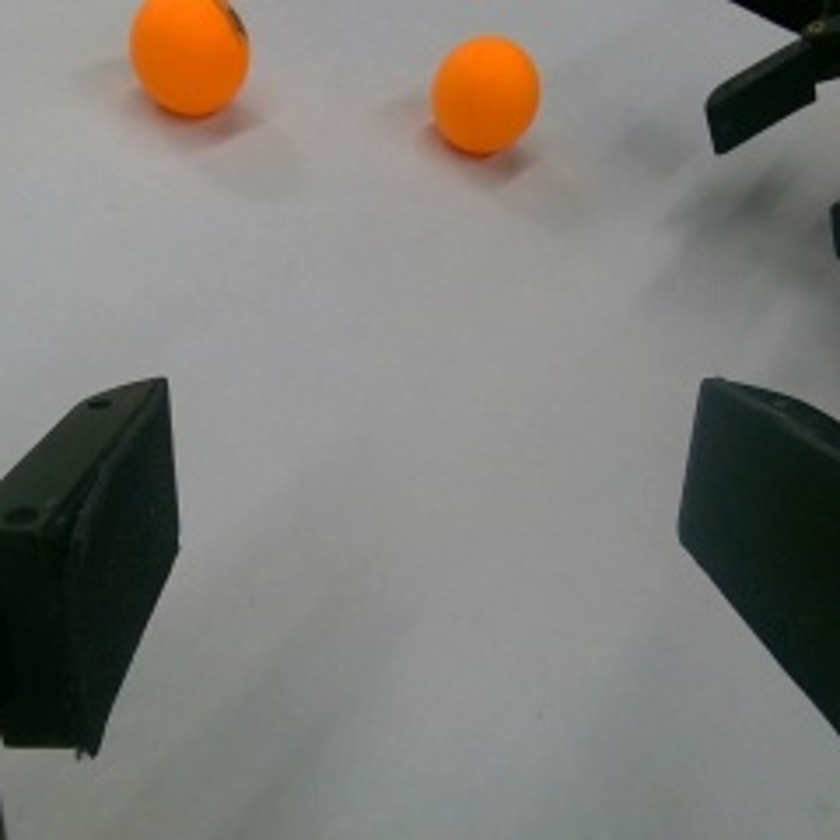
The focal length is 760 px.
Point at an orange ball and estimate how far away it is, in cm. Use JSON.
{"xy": [190, 43], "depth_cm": 24.3}
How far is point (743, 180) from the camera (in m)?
0.326
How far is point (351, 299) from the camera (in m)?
0.232
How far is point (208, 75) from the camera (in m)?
0.248
